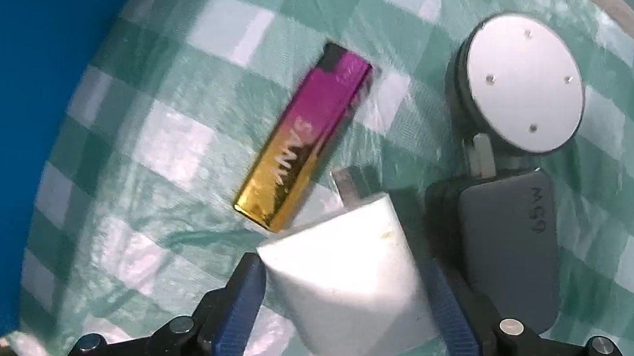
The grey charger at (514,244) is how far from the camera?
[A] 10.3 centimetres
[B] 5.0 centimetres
[A]
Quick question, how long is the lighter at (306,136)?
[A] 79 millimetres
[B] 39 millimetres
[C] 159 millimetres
[A]
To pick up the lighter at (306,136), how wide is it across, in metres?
0.022 metres
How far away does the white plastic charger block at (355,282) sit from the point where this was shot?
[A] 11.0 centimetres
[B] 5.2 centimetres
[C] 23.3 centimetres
[A]
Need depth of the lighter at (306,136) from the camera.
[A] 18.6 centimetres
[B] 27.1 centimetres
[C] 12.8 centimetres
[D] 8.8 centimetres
[C]
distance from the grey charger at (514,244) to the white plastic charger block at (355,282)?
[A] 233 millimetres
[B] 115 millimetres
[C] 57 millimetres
[C]
